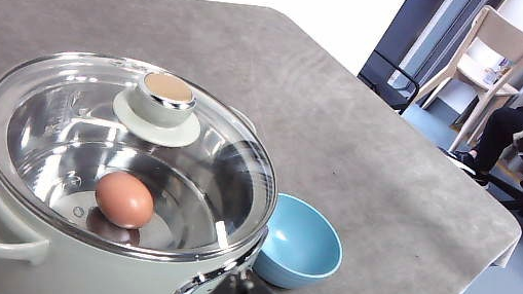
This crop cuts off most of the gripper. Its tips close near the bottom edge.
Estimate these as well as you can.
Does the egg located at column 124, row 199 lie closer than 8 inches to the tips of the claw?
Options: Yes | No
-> No
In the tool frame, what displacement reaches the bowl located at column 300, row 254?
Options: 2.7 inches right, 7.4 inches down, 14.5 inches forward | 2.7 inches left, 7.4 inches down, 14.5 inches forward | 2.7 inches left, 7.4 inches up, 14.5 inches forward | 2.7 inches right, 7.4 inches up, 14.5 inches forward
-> 2.7 inches right, 7.4 inches down, 14.5 inches forward
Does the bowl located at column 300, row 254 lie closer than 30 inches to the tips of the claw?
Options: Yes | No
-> Yes
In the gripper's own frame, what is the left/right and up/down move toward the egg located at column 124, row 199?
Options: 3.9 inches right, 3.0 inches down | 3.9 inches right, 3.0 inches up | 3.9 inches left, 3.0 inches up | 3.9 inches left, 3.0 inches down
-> 3.9 inches left, 3.0 inches down
